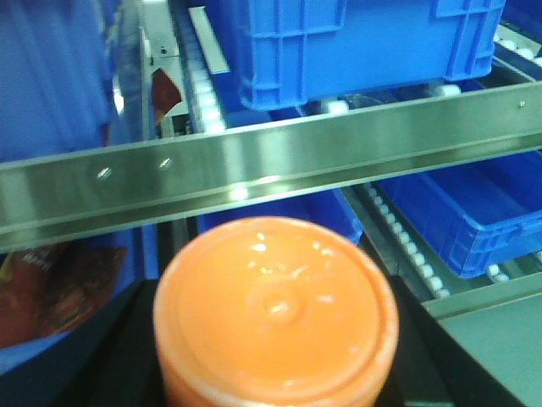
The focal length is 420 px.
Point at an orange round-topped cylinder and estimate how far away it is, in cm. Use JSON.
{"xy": [275, 297], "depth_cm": 8.5}
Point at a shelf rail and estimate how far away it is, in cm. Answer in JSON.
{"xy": [296, 162], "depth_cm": 45.9}
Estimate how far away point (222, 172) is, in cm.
44.5
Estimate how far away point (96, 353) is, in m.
0.074
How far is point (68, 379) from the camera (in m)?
0.066
